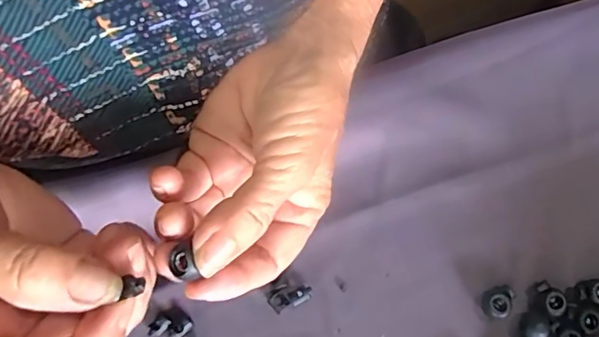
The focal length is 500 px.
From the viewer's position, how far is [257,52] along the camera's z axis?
232mm

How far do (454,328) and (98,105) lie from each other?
21.4cm

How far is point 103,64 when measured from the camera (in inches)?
9.11

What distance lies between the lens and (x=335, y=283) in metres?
0.28

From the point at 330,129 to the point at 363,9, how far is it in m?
0.07

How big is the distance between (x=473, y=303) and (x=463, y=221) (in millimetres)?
45

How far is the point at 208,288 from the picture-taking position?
207 millimetres

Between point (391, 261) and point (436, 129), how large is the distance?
83 millimetres

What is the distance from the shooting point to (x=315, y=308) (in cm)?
27.7

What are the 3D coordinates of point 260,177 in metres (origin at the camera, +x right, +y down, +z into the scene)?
(-0.015, 0.004, 0.207)

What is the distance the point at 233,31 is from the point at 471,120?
0.15 metres

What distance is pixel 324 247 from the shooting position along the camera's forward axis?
285mm

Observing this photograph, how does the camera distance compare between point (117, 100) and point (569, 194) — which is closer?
point (117, 100)

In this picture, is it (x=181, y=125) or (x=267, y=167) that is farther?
(x=181, y=125)

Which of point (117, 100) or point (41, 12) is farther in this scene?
point (117, 100)

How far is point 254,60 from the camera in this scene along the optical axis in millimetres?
233

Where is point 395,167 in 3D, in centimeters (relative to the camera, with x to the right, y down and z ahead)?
(5.8, -0.1, 29.2)

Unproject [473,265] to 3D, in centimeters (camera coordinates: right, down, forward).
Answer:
(9.9, 5.6, 27.6)

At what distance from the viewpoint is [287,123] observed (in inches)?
8.40

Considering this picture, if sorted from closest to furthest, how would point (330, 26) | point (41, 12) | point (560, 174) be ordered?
point (41, 12) → point (330, 26) → point (560, 174)

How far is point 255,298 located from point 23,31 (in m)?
0.17

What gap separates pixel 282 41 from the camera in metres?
0.23

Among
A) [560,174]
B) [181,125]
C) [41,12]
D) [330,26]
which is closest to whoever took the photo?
[41,12]
